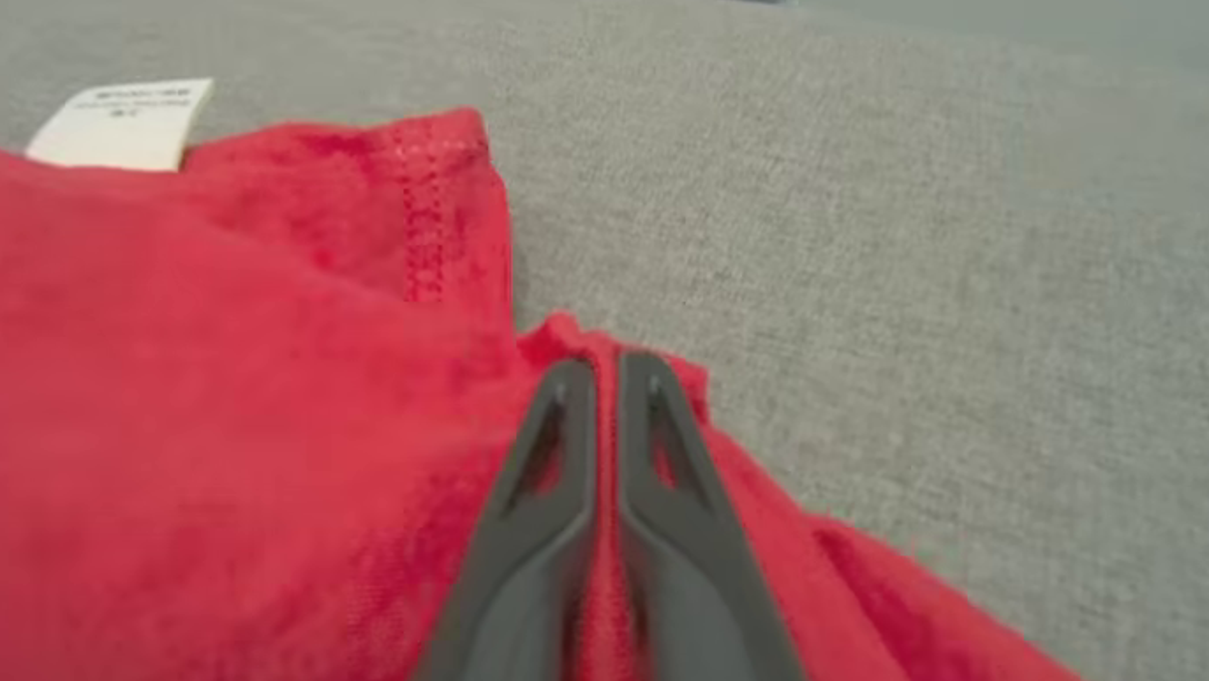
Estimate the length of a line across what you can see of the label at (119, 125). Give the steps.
True size ≈ 2.8 cm
Edges: (43, 125), (191, 125)
Apparent size = 191 − 43 = 148 px
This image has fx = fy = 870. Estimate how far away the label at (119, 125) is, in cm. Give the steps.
Distance from the camera = focal length × true size / apparent size = 870 × 2.8 / 148 = 16.5 cm
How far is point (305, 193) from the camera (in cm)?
15.2
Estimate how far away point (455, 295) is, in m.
0.15
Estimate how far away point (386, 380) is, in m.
0.13
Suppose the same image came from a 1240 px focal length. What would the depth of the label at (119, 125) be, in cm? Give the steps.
Distance from the camera = focal length × true size / apparent size = 1240 × 2.8 / 148 = 23.5 cm
